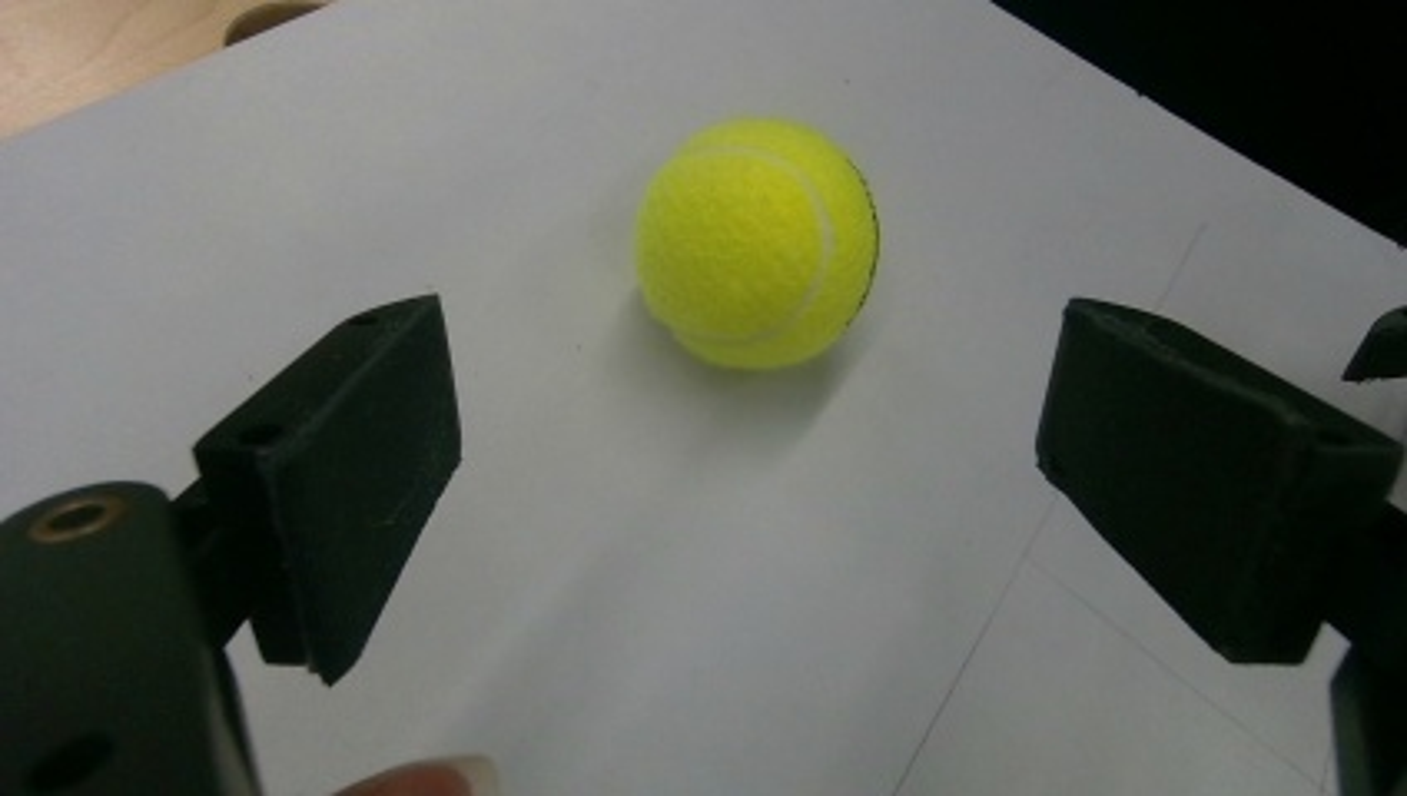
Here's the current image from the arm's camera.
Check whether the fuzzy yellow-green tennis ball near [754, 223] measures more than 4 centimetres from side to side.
yep
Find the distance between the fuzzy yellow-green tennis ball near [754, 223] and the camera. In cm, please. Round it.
17 centimetres
